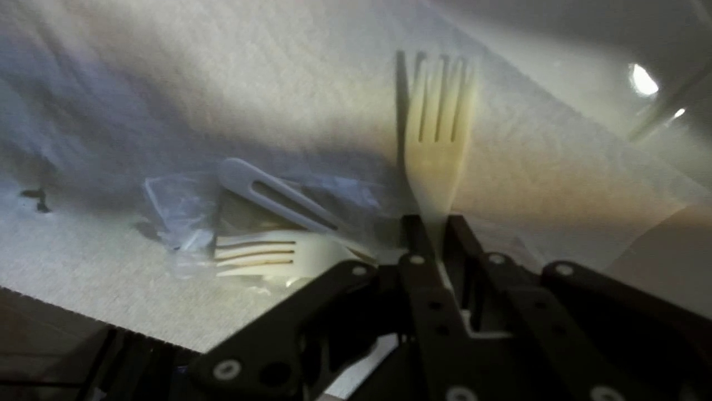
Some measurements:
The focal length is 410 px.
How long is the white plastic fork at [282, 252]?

2.0 inches

